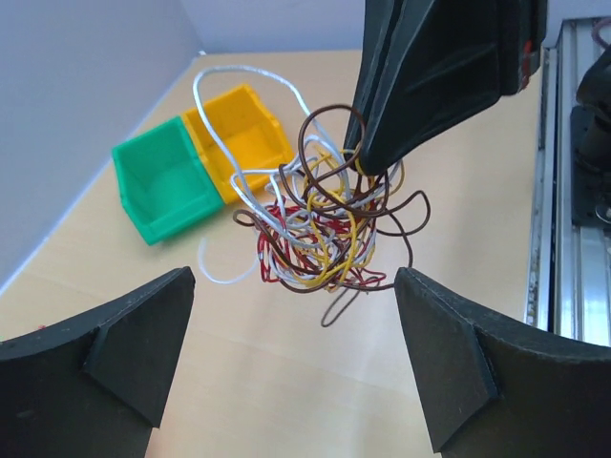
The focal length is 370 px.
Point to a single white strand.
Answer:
(221, 281)

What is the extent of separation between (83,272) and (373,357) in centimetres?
44.1

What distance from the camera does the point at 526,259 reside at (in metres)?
0.409

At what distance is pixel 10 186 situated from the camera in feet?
1.858

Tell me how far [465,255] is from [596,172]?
0.186 m

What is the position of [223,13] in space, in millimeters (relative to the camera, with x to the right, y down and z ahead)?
(-182, -476, 799)

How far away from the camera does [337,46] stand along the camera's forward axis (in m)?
0.765

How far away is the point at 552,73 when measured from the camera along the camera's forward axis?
0.567 metres

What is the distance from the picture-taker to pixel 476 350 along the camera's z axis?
0.263 feet

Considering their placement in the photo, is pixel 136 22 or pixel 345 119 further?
pixel 136 22

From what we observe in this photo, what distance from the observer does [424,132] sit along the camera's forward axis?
16.5 cm

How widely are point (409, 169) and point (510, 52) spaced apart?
36.3 cm

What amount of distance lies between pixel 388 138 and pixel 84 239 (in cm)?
59.2

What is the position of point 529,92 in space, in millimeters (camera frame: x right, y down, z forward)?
(332, -214, 556)

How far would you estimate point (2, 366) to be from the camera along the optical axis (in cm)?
5.8

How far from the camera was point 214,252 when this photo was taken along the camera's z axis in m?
0.516

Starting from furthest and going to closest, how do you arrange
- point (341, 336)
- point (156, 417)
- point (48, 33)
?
point (48, 33), point (341, 336), point (156, 417)

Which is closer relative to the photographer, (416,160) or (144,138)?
(416,160)
